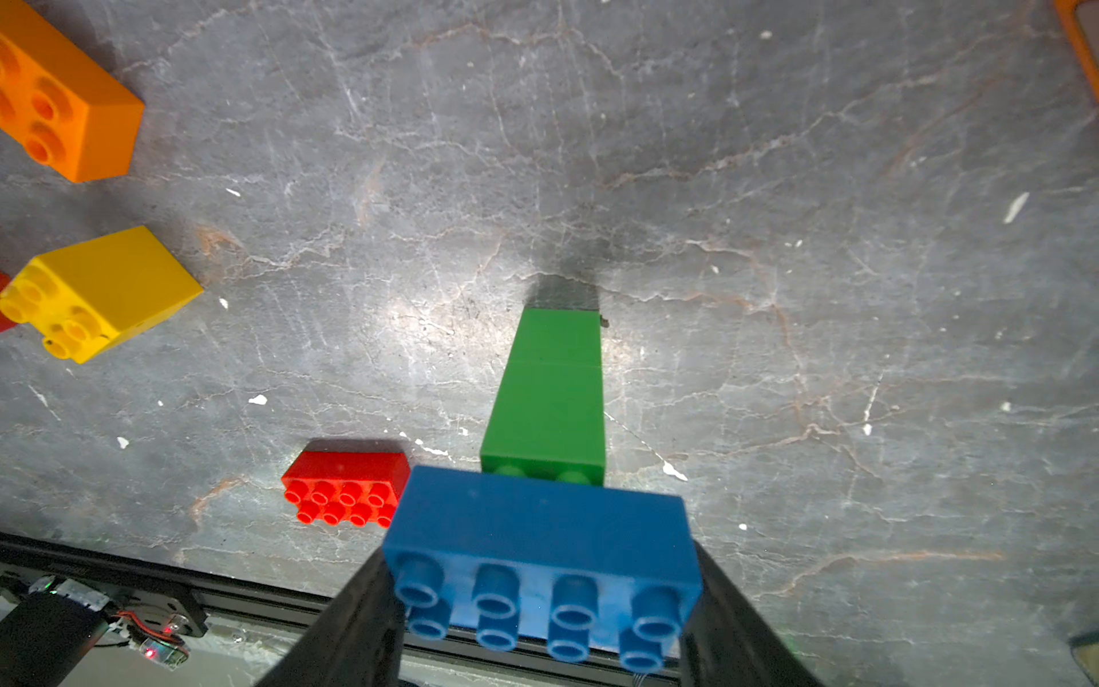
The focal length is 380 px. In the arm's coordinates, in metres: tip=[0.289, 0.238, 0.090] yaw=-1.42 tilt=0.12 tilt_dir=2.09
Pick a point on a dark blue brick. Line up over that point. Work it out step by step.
Dark blue brick: at (534, 523)
Going straight down, the gripper lands at: (541, 562)
Error right in the image ≈ -0.001 m
Error up in the image ≈ 0.019 m
Image right, in the arm's axes = (cos(yaw), sin(yaw)) = (cos(-1.42), sin(-1.42)) = (0.150, -0.989)
Image up, in the arm's axes = (-sin(yaw), cos(yaw)) = (0.989, 0.150)
Move = error right × image right + error up × image up = -0.001 × (0.150, -0.989) + 0.019 × (0.989, 0.150) = (0.019, 0.004) m
Target = tip + move = (0.289, 0.238) + (0.019, 0.004) = (0.308, 0.242) m
Length of the move = √(0.019² + 0.004²) = 0.019 m
Lined up before moving (within 0.02 m)? 0.019 < 0.02, so yes
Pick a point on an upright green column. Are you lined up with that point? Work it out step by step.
Upright green column: at (550, 405)
Going straight down, the gripper lands at: (541, 562)
Error right in the image ≈ -0.001 m
Error up in the image ≈ 0.022 m
Image right, in the arm's axes = (cos(yaw), sin(yaw)) = (cos(-1.42), sin(-1.42)) = (0.150, -0.989)
Image up, in the arm's axes = (-sin(yaw), cos(yaw)) = (0.989, 0.150)
Move = error right × image right + error up × image up = -0.001 × (0.150, -0.989) + 0.022 × (0.989, 0.150) = (0.022, 0.004) m
Target = tip + move = (0.289, 0.238) + (0.022, 0.004) = (0.311, 0.242) m
Length of the move = √(0.022² + 0.004²) = 0.022 m
Lined up (within 0.02 m)? 0.022 ≥ 0.02, so no
